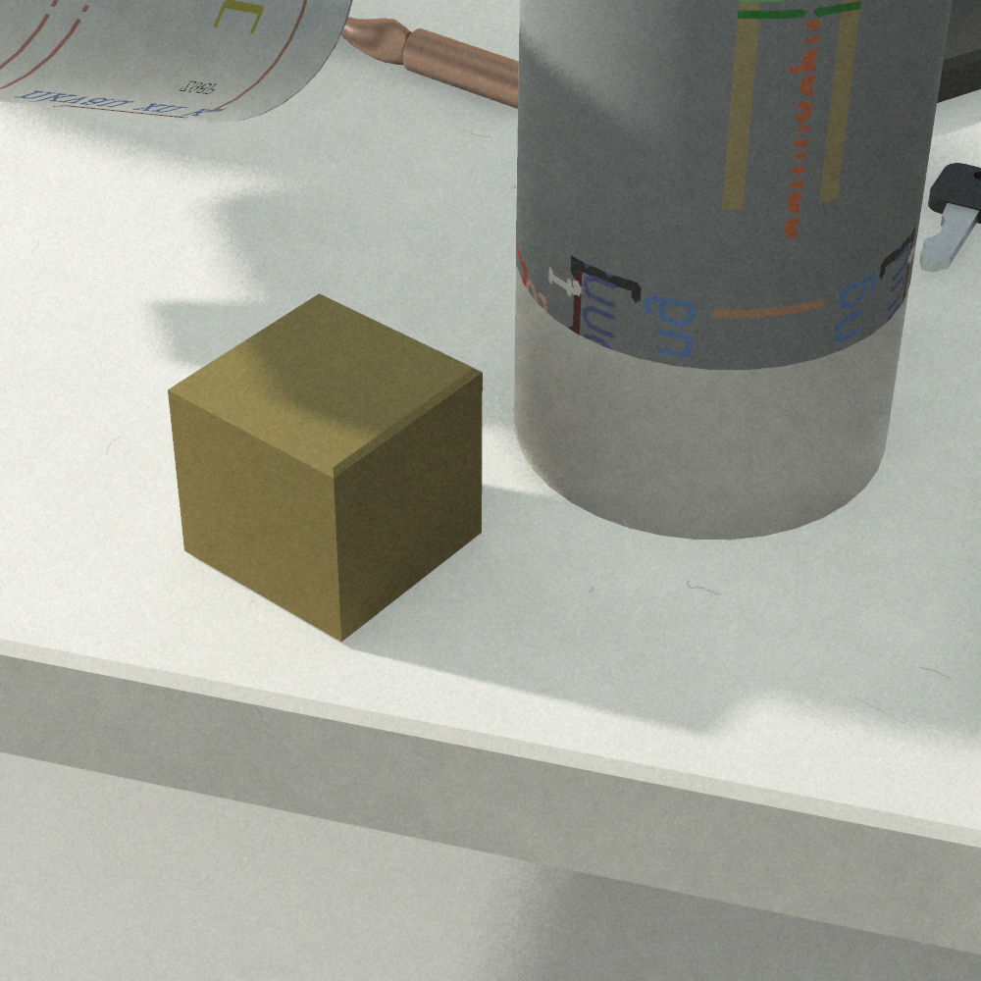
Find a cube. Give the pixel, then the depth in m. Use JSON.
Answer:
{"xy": [329, 463], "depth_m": 0.380}

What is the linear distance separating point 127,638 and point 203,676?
0.059 feet

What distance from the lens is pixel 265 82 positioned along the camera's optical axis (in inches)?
17.95

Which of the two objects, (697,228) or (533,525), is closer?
(697,228)

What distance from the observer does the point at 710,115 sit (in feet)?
1.215

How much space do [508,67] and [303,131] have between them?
0.053m

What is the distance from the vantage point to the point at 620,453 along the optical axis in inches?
16.54

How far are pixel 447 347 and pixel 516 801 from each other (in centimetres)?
12.1

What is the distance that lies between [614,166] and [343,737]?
11.0cm

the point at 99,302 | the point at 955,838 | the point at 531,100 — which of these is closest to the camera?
the point at 955,838

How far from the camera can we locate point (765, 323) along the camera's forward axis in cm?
39.6

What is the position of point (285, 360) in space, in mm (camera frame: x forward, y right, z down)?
(404, -37, -23)

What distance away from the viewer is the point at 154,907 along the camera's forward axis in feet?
4.879

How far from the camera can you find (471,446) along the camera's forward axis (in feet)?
1.347

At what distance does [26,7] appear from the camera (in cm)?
37.4

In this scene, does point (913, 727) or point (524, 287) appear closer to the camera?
point (913, 727)

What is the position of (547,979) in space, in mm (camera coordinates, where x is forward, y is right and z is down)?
(1442, 37, 316)

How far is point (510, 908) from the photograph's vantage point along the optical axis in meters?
1.488
